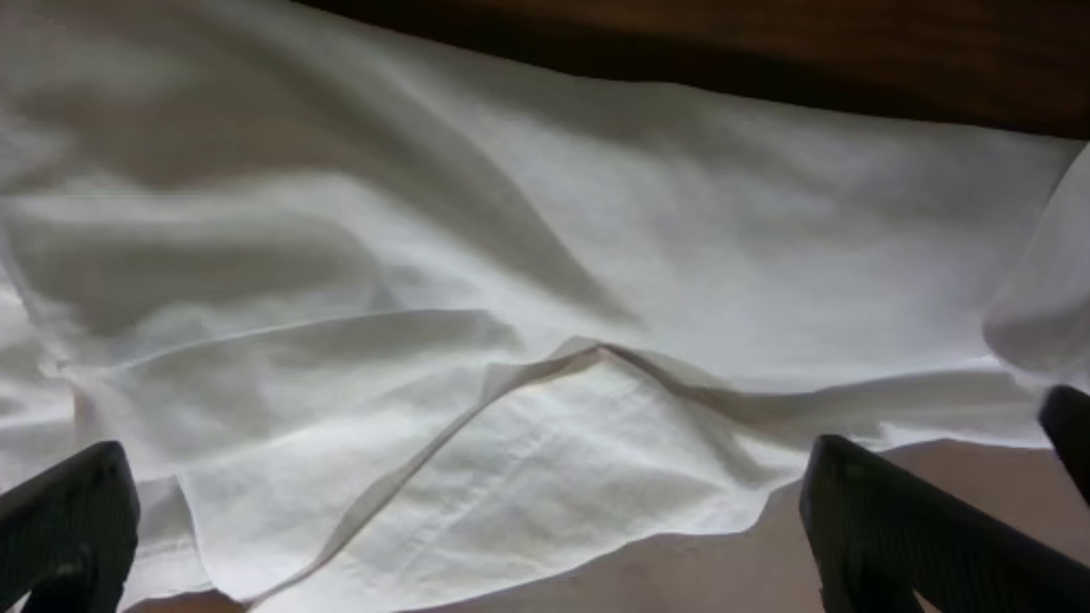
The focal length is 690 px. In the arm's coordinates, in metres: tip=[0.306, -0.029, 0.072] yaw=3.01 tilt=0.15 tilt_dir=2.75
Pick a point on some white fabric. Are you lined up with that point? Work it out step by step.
White fabric: at (465, 304)
Spot straight below the gripper: (430, 253)
Error right in the image ≈ 0.008 m
Error up in the image ≈ -0.015 m
Image right, in the arm's axes = (cos(yaw), sin(yaw)) = (cos(3.01), sin(3.01)) = (-0.991, 0.131)
Image up, in the arm's axes = (-sin(yaw), cos(yaw)) = (-0.131, -0.991)
Move = error right * image right + error up * image up = 0.008 * (-0.991, 0.131) + (-0.015) * (-0.131, -0.991) = (-0.006, 0.016) m
Target = tip + move = (0.306, -0.029) + (-0.006, 0.016) = (0.300, -0.013) m
Length of the move = sqrt((-0.006)^2 + 0.016^2) = 0.017 m
Lined up (within 0.02 m)? 0.017 < 0.02, so yes
